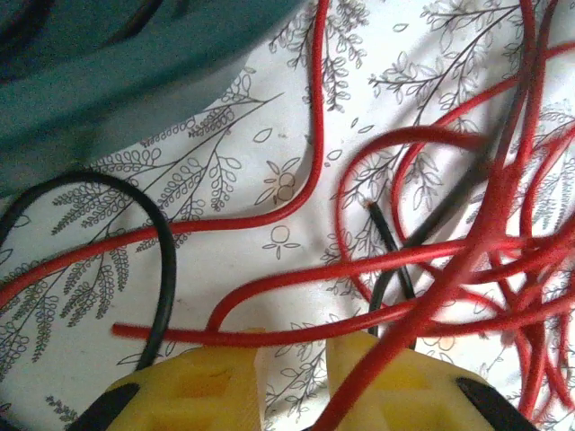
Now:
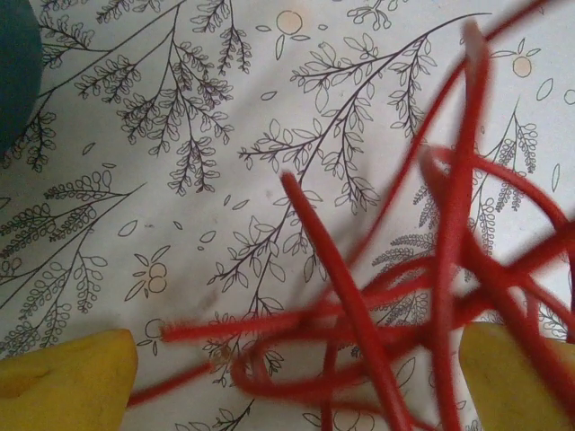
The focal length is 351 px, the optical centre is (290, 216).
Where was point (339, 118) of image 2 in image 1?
[459, 62]
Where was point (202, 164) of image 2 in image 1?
[335, 84]
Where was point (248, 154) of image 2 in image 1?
[376, 82]
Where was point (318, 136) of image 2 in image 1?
[439, 76]
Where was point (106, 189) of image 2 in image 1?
[245, 94]
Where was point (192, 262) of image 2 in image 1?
[318, 177]
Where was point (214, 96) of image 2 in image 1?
[351, 18]
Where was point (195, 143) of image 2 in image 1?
[330, 63]
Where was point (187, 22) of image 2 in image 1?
out of view
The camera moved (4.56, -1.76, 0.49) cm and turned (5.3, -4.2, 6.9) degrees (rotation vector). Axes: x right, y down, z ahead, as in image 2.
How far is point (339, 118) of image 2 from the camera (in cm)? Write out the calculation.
Match in image 1: (459, 62)
Lens distortion: small
Without the rotation = (459, 62) rotated by (-5.3, 4.2, -6.9) degrees = (466, 74)
Disparity in x = 466 - 339 = 127 px
Pixels from centre = 466 - 290 = 176 px
Depth = (focal length · move right - pixels from centre · move ahead) / disparity = (351 · 4.56 - 176 · 0.49) / 127 = (1600.56 - 86.24) / 127 = 1514.32 / 127 = 11.9 cm
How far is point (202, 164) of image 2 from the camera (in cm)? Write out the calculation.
Match in image 1: (335, 84)
Lens distortion: small
Without the rotation = (335, 84) rotated by (-5.3, 4.2, -6.9) degrees = (346, 113)
Disparity in x = 346 - 202 = 144 px
Pixels from centre = 346 - 290 = 56 px
Depth = (focal length · move right - pixels from centre · move ahead) / disparity = (351 · 4.56 - 56 · 0.49) / 144 = (1600.56 - 27.44) / 144 = 1573.12 / 144 = 10.9 cm
